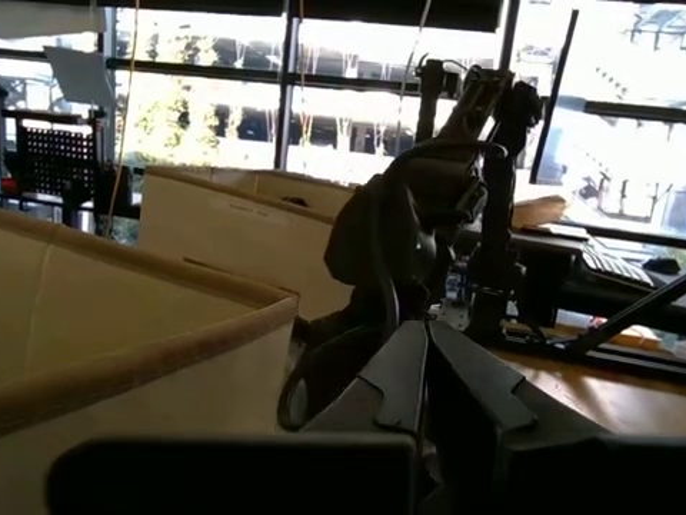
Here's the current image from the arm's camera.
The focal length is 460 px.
sensor-to-surface at (x=233, y=55) distance: 3.20 meters.
sensor-to-surface at (x=645, y=314) distance: 0.71 meters.
sensor-to-surface at (x=217, y=408) distance: 0.15 meters.
sensor-to-surface at (x=286, y=53) distance: 3.13 meters.
sensor-to-surface at (x=592, y=182) distance: 3.14 meters.
sensor-to-surface at (x=25, y=152) distance: 2.72 meters.
the surface at (x=279, y=46) depth estimate: 3.13 meters.
